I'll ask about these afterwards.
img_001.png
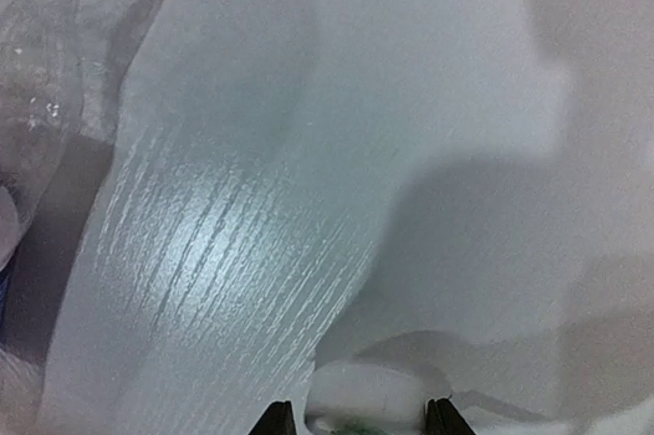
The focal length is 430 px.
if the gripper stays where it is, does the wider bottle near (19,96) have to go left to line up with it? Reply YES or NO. NO
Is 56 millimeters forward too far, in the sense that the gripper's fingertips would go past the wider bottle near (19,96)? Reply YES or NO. YES
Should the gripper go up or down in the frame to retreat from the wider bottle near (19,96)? down
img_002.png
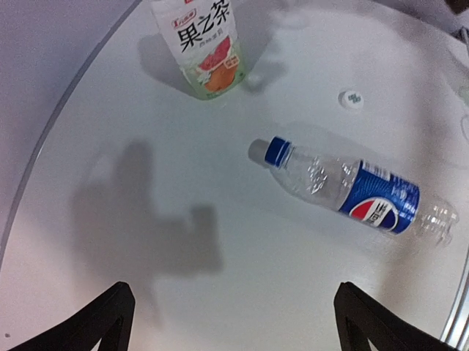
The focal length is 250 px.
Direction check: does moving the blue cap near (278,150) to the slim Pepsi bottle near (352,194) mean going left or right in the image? right
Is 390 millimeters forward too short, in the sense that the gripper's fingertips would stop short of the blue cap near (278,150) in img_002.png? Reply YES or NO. NO
